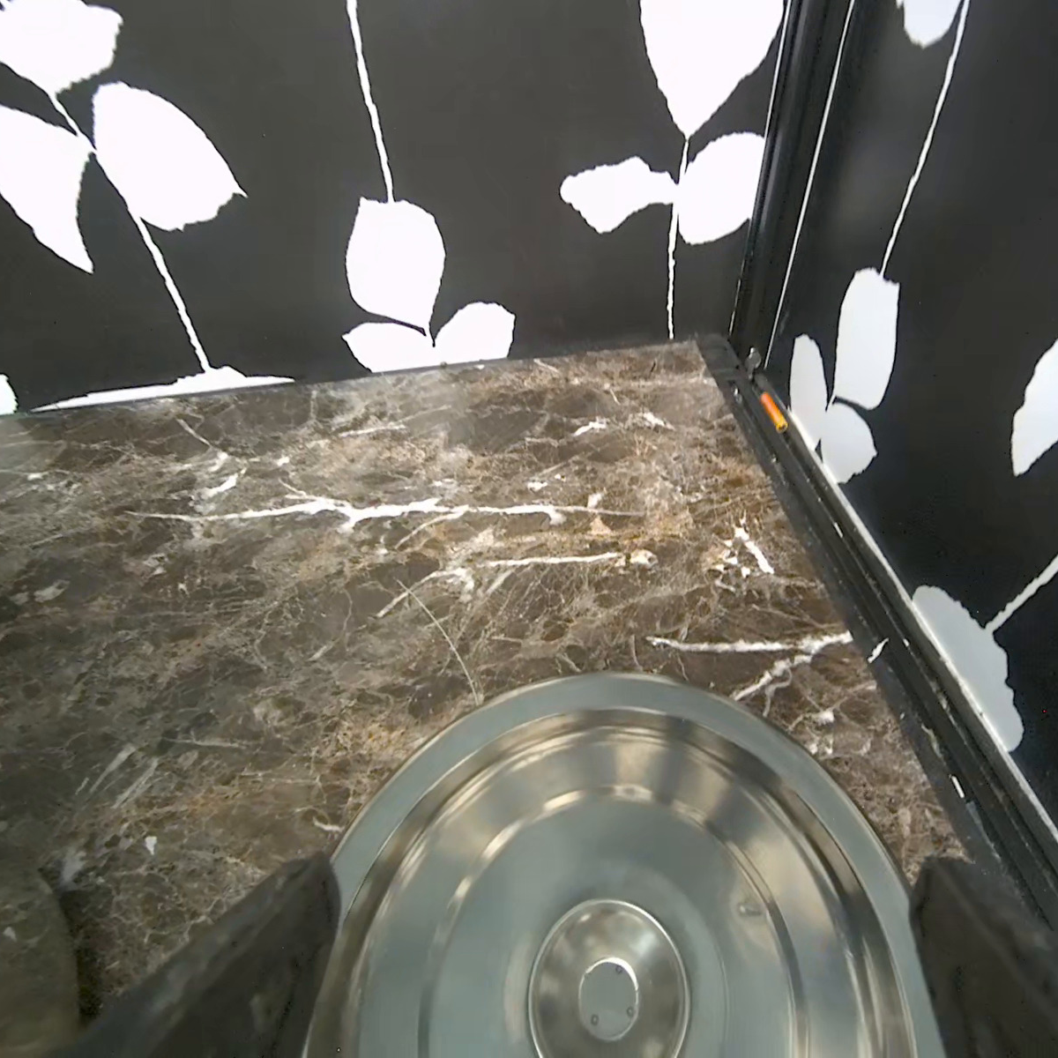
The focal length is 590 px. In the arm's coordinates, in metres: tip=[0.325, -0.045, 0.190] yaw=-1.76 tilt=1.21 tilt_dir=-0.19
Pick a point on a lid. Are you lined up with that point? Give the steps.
Lid: pixel (473, 825)
Where the gripper would land if lowered vertically: (615, 1029)
Gap right in the picture ~ -0.065 m
Gap up in the picture ~ 0.068 m
Picture right, in the arm's axes = (cos(yaw), sin(yaw)) = (cos(-1.76), sin(-1.76)) = (-0.188, -0.982)
Picture up, in the arm's axes = (-sin(yaw), cos(yaw)) = (0.982, -0.188)
Move = gap right * picture right + gap up * picture up = -0.065 * (-0.188, -0.982) + 0.068 * (0.982, -0.188) = (0.079, 0.051) m
Goal = tip + move = (0.325, -0.045) + (0.079, 0.051) = (0.404, 0.006) m
Distance to move = sqrt(0.079**2 + 0.051**2) = 0.094 m
Lined up (within 0.02 m)? 0.094 >= 0.02, so no
